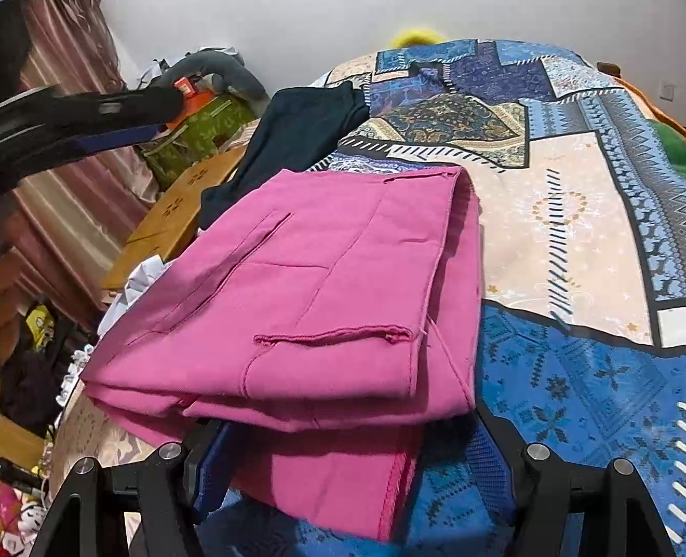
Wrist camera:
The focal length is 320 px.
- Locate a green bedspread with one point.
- This photo doesn't show any green bedspread.
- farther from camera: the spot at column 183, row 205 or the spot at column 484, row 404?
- The spot at column 183, row 205
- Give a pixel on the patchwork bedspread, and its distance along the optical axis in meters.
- column 594, row 253, 0.18 meters
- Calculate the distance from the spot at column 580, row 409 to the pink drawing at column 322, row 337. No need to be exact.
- This photo doesn't show any pink drawing.
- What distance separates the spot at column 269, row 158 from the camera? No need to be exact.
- About 0.49 meters
